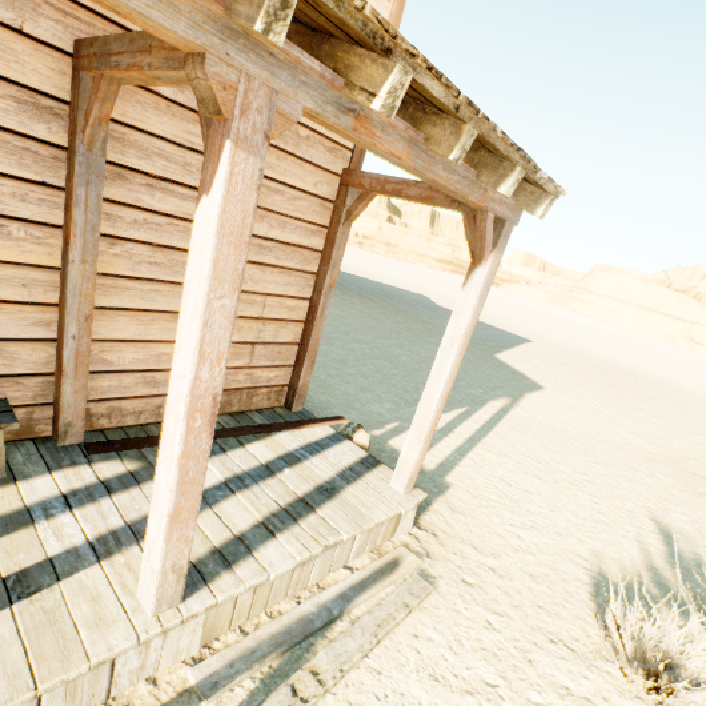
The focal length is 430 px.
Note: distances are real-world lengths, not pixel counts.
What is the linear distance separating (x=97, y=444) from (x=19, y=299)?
48.8 inches

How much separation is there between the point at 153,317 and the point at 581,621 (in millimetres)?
4646

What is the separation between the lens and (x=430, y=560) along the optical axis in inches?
154

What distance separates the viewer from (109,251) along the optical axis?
3.34m

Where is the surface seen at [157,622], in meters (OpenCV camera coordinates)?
(-1.03, 1.44, 2.24)

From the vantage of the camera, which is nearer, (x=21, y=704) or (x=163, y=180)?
(x=21, y=704)

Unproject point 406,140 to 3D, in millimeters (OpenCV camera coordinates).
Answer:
(293, -1128, 2325)

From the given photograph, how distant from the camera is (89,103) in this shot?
8.98 feet

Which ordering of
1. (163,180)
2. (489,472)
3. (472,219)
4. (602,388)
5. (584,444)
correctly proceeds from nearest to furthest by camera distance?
(163,180) < (472,219) < (489,472) < (584,444) < (602,388)

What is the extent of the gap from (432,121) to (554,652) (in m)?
3.94

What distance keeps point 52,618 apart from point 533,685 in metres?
3.10

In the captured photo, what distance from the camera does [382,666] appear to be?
2769 mm

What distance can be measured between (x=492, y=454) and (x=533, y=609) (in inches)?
126

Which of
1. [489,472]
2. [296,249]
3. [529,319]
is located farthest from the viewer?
[529,319]

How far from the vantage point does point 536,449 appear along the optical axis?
7.49 metres

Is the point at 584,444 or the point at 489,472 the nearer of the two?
the point at 489,472

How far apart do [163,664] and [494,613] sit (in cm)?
258

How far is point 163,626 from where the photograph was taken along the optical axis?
2.22 metres

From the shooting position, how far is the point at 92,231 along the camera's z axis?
3.06 m

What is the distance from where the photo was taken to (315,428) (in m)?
4.94

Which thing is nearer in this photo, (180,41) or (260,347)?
(180,41)

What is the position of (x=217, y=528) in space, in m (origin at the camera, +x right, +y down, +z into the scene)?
(-0.96, 1.25, 3.01)

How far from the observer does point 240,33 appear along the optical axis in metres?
1.57
